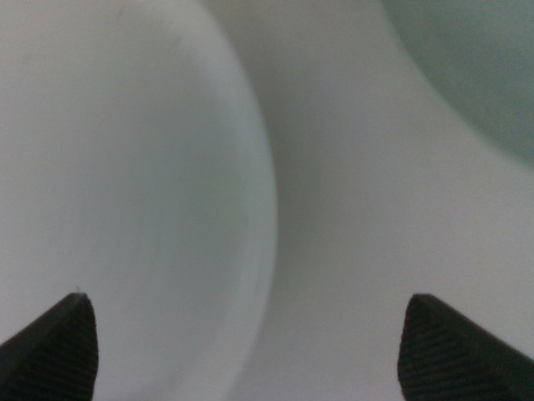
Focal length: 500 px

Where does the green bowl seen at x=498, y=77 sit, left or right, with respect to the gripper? right
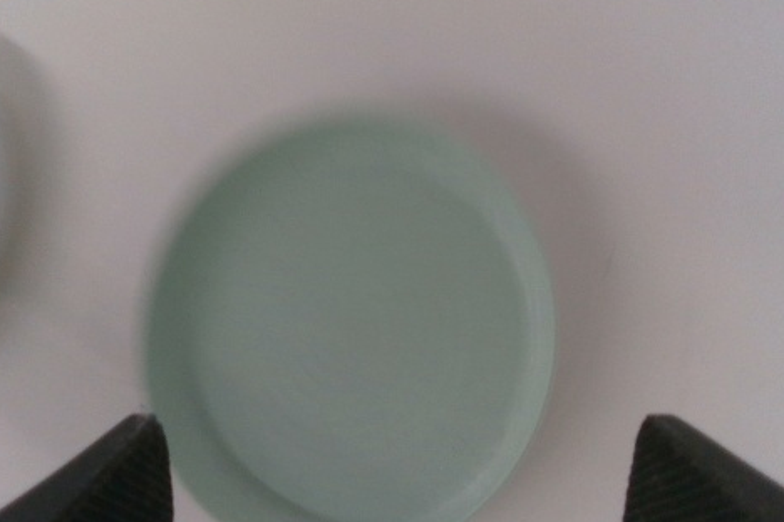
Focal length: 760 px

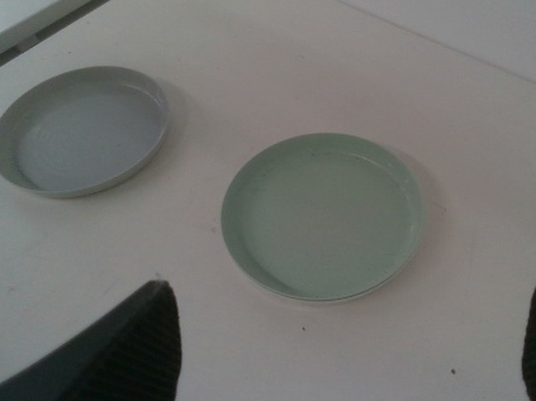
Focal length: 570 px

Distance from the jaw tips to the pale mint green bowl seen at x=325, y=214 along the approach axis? approx. 395 mm
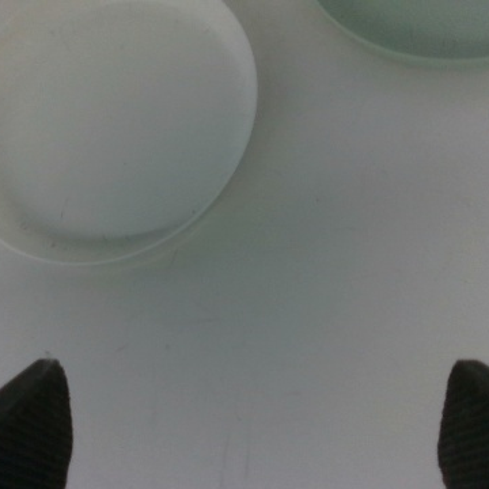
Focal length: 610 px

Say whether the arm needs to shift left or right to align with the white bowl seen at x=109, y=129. left
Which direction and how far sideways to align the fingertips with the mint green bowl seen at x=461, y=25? 125 mm to the right
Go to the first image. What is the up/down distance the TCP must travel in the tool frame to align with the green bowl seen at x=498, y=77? 51 mm up
